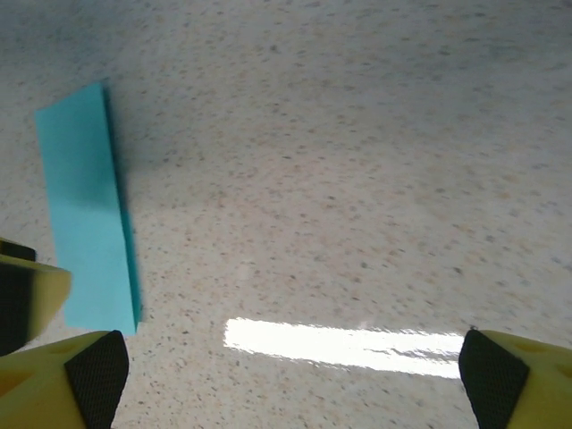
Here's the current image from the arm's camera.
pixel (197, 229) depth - 25.3 centimeters.
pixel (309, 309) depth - 22.4 centimeters.
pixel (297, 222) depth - 22.2 centimeters.
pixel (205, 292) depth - 25.5 centimeters.
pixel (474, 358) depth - 8.7 centimeters.
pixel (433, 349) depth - 19.6 centimeters.
